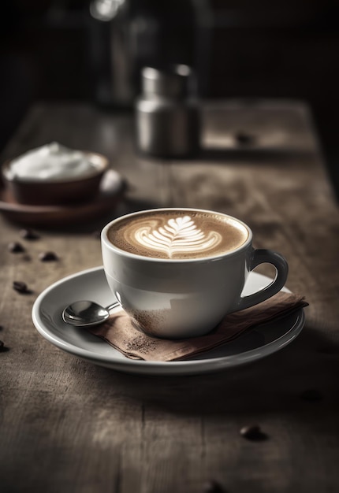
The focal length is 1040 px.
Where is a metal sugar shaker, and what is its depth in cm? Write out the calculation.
Pixel: (167, 113)
Opposite edges: (165, 69), (170, 157)
Apparent size = sqrt((170 - 165)**2 + (157 - 69)**2) = 88 px
True size ~ 9.5 cm
Distance = focal length * true size / apparent size = 1040 * 9.5 / 88 = 112.3 cm
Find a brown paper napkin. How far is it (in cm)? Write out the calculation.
Pixel: (193, 345)
Opposite edges: (92, 332), (307, 304)
Apparent size = sqrt((307 - 92)**2 + (332 - 304)**2) = 217 px
True size ~ 13.1 cm
Distance = focal length * true size / apparent size = 1040 * 13.1 / 217 = 62.8 cm
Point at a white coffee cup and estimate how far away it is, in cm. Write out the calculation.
Pixel: (186, 276)
Opposite edges: (104, 269), (287, 274)
Apparent size = sqrt((287 - 104)**2 + (274 - 269)**2) = 183 px
True size ~ 10.8 cm
Distance = focal length * true size / apparent size = 1040 * 10.8 / 183 = 61.4 cm
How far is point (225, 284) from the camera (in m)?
0.61
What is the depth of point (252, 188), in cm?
101.7
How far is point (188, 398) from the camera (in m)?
0.59
